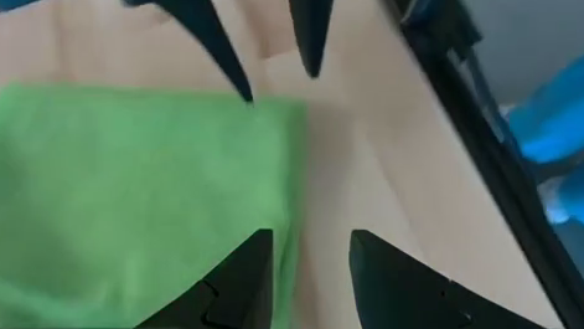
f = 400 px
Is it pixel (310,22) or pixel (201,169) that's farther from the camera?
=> Pixel (201,169) is the farther one.
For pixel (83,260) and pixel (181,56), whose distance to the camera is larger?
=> I'd go with pixel (181,56).
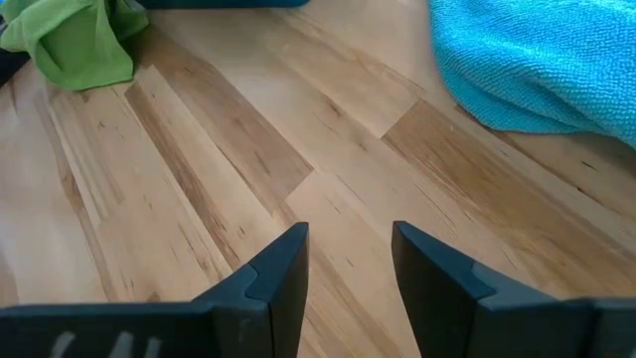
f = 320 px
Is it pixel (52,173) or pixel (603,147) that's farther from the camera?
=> Pixel (52,173) is the farther one.
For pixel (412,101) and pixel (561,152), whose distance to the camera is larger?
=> I'd go with pixel (412,101).
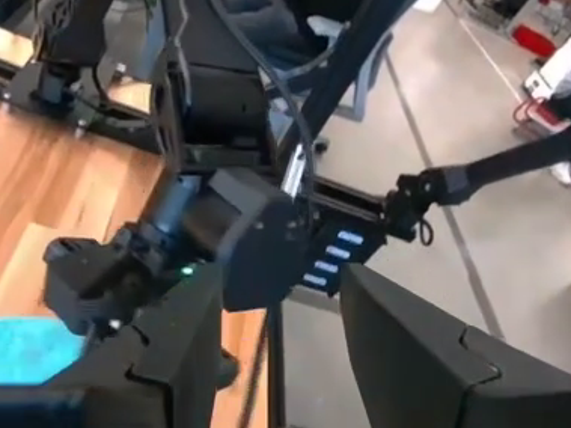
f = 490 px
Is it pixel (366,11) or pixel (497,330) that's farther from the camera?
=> Pixel (497,330) is the farther one.
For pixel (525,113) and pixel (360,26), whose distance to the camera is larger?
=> I'd go with pixel (525,113).
